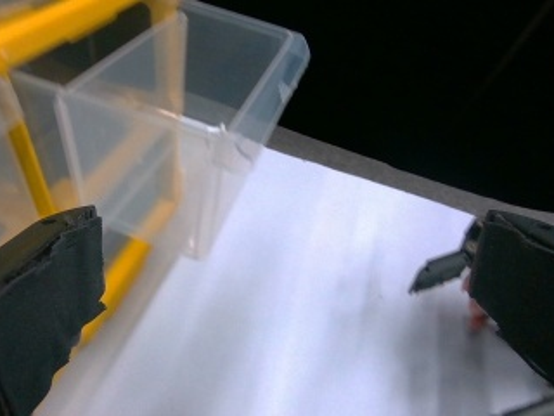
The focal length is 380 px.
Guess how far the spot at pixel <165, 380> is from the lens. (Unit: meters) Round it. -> Approximately 0.26 meters.
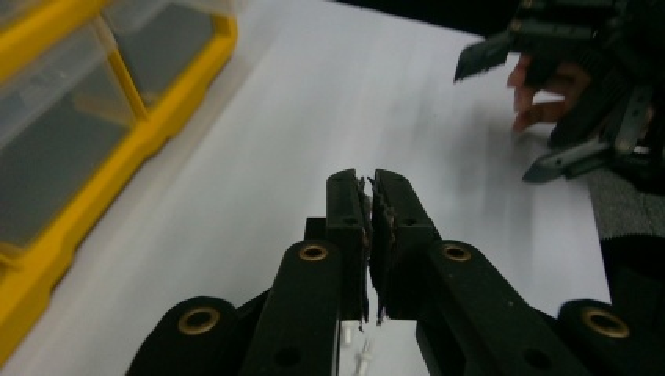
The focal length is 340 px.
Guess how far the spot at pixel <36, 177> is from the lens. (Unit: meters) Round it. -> Approximately 0.18 meters.
